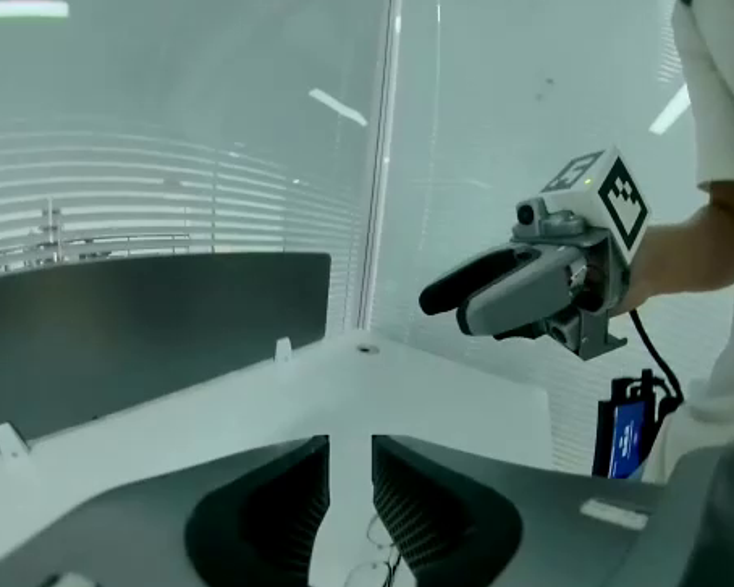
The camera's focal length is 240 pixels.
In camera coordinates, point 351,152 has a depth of 0.666 metres.
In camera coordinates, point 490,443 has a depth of 0.351 metres.
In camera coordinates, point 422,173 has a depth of 0.702 metres.
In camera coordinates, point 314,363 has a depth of 0.561 metres.
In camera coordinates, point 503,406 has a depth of 0.460 metres.
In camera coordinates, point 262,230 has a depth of 0.488 metres.
